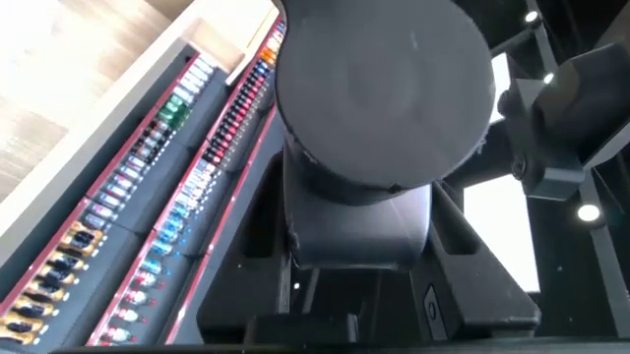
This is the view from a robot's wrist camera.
> Give me the depth of the spot at 57,19. I need it in millimetres. No need to be exact.
Around 736 mm
> Estimate the distance between the camera and the spot at 47,84. I need it in millimetres. No need to be exact.
Around 675 mm
> Estimate the camera's range to the spot at 125,96. I need it in millimetres. No need to be exact.
Around 635 mm
> Judge whether the spot at 229,54 lies more than 1900 mm away from the camera. (yes/no)
No
> From the camera, how far is the spot at 66,116 (millimetres)? No need to be exact.
Around 678 mm
